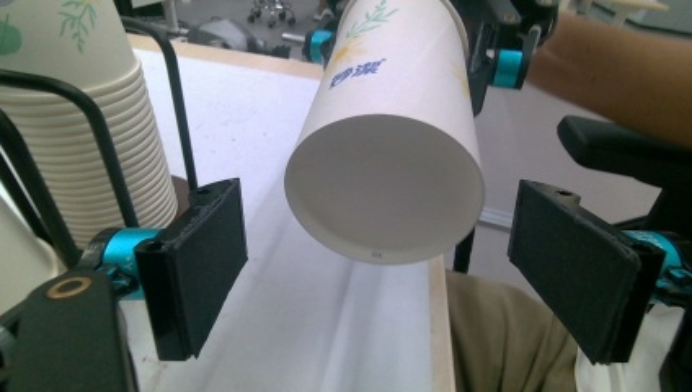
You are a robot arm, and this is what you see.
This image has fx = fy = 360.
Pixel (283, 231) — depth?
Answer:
26.9 cm
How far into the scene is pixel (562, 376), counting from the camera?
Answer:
28.2 cm
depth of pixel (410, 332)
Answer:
21.7 cm
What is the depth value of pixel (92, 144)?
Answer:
17.5 cm
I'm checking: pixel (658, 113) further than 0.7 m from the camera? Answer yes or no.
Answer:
no
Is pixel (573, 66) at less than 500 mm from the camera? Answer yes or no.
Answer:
yes
